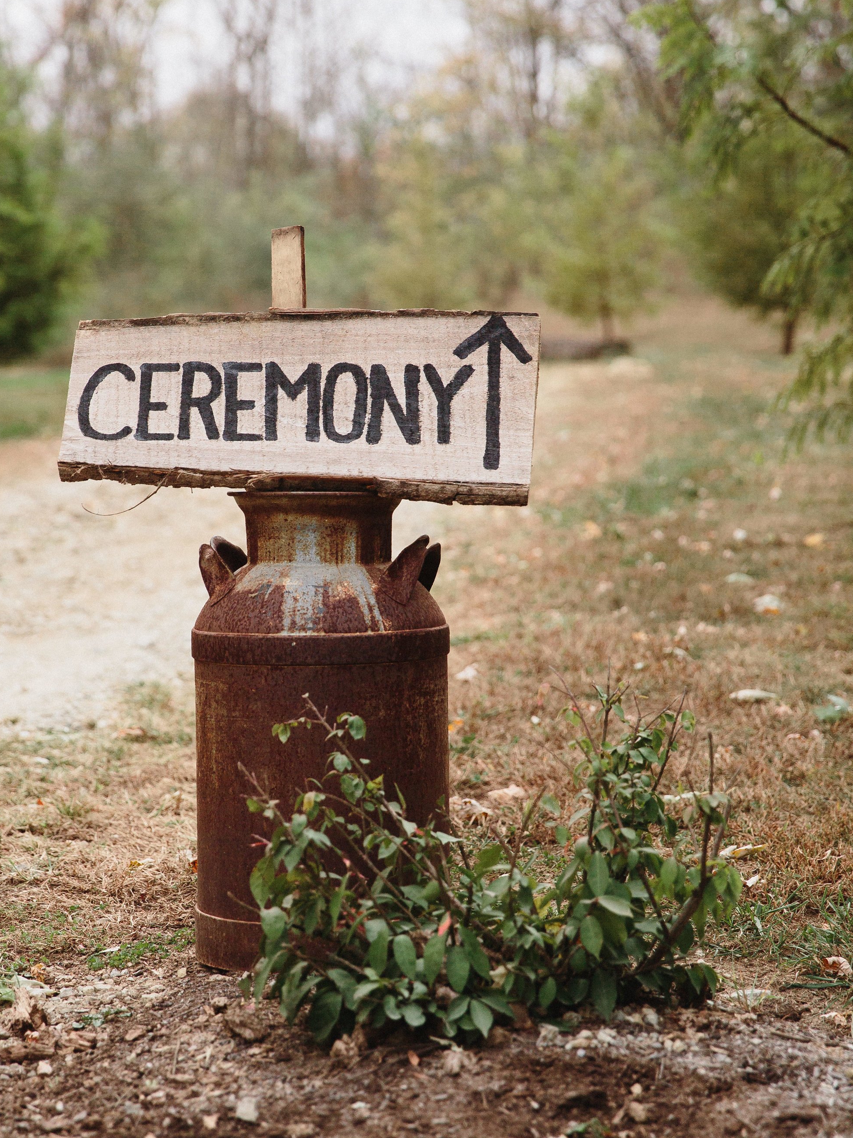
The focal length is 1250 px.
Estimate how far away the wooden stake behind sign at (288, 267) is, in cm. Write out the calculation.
Edge pixels: (288, 226), (288, 309)
Physical size ≈ 19.9 cm
Size in pixels = 309 - 226 = 83 px
Depth = focal length · physical size / size in pixels = 1250 · 19.9 / 83 = 299.7 cm
